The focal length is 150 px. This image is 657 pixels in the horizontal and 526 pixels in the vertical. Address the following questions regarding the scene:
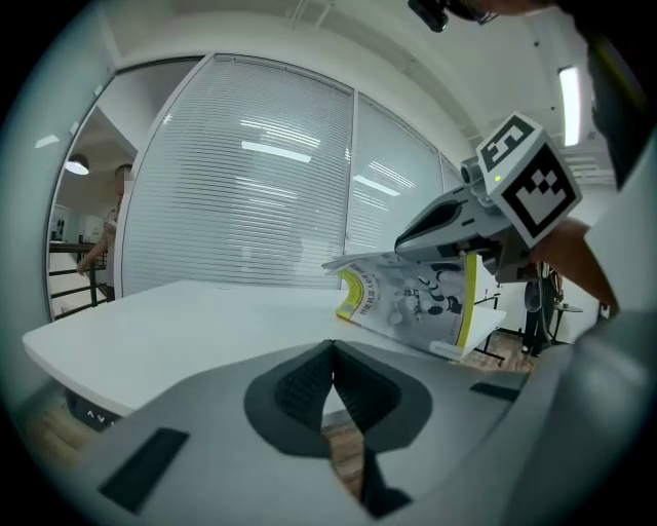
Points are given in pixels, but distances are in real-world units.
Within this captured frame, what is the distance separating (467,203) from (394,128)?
4.641ft

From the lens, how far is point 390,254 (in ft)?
0.700

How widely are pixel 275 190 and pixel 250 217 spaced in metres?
0.170

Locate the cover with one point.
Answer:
(411, 298)

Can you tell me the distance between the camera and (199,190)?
515mm

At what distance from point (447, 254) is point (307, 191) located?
28.02 inches

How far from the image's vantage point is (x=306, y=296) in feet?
1.735

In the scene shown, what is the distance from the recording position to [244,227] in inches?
23.97

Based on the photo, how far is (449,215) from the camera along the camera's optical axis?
0.159 meters

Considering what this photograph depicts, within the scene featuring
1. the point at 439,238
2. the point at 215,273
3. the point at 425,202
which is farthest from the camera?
the point at 425,202

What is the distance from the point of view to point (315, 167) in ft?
2.400

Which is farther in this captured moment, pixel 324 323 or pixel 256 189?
pixel 256 189

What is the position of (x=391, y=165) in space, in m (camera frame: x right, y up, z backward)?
(0.444, 0.693, -0.955)

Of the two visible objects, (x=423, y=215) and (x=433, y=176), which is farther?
(x=433, y=176)

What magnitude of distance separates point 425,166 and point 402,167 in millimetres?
370

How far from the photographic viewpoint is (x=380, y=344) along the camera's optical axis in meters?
0.224

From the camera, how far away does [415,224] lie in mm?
184

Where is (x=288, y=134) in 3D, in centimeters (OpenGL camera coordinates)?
(-21.3, 68.1, -66.4)
